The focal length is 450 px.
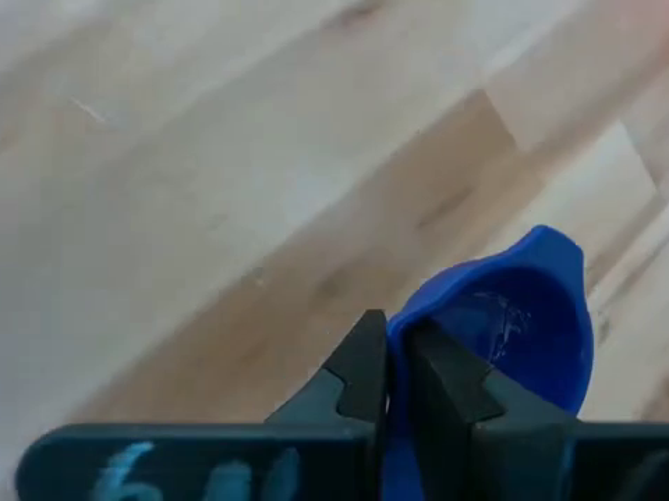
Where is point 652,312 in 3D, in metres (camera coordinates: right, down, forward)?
(0.131, 0.026, 0.178)

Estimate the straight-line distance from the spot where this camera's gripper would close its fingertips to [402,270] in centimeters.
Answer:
3.5

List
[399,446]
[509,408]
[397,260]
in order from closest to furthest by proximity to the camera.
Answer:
[509,408], [399,446], [397,260]

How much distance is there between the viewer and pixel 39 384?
10.9 cm

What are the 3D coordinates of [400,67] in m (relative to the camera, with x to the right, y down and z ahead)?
(0.021, -0.057, 0.141)

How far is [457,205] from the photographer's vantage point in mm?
147

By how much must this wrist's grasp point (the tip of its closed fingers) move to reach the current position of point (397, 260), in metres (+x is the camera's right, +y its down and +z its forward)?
(0.005, -0.017, 0.031)

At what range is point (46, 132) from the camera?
4.34 inches

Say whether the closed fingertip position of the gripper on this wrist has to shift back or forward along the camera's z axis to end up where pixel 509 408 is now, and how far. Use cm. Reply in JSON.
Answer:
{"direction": "back", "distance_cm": 4.8}

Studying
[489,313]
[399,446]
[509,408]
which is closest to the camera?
[509,408]

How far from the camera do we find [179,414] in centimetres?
11.9

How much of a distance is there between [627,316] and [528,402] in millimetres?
143

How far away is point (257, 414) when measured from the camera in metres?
0.13

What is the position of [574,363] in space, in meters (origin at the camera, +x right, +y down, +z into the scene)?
(0.059, 0.028, 0.107)

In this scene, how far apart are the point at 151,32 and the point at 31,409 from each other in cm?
9.7

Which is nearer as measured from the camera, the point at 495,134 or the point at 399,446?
the point at 399,446

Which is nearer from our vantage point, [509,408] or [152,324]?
[509,408]

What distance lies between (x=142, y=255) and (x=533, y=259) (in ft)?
0.31

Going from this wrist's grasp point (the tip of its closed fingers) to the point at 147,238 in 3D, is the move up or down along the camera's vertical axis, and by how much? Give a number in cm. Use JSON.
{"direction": "up", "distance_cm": 2.3}

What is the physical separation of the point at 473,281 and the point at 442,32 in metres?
0.09

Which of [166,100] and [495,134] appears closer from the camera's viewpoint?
[166,100]

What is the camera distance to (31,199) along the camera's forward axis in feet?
0.36

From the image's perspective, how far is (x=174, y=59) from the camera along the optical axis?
0.12 meters

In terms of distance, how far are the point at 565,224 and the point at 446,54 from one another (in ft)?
0.25

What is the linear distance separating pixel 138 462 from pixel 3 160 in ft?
0.33

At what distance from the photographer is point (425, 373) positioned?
0.08m

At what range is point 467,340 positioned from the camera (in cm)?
11.1
